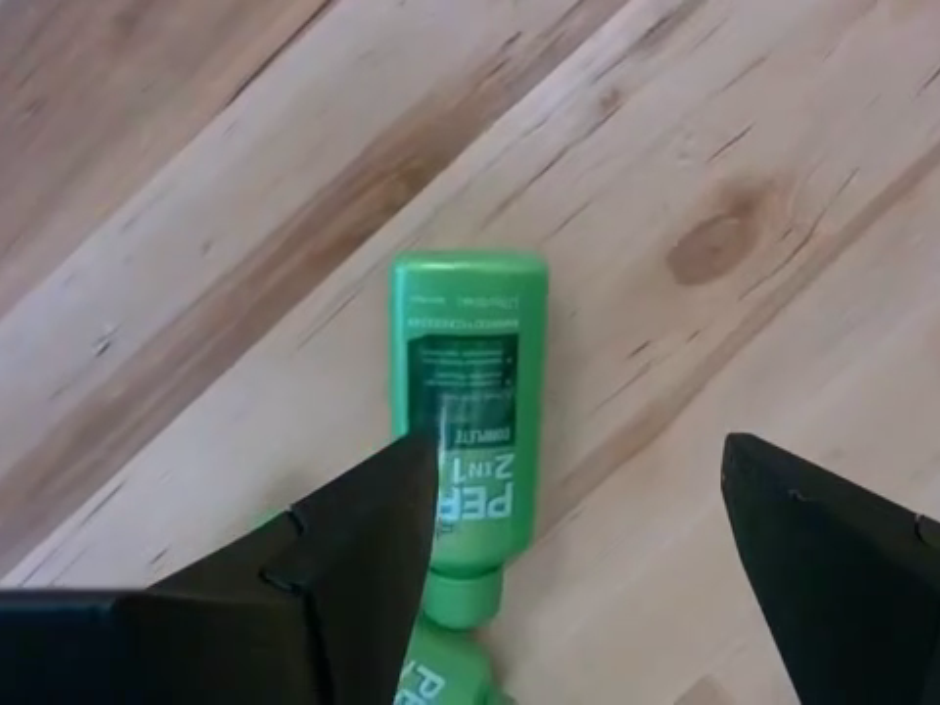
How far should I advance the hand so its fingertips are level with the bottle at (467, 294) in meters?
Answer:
0.05 m
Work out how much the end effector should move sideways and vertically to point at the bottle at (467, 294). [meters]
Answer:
left 0.02 m, up 0.02 m
